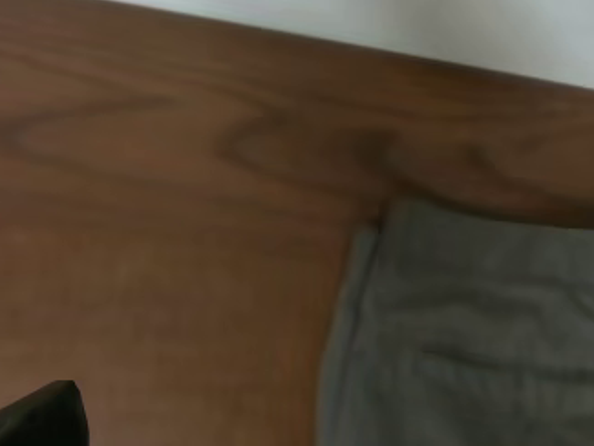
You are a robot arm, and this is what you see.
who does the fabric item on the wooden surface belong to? can't tell from the photo
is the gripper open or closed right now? can't tell, only one fingertip shows
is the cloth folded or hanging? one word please folded
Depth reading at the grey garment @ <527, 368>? The grey garment @ <527, 368> sits about 13.7 inches away.
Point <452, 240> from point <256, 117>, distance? About 5.9 inches apart.
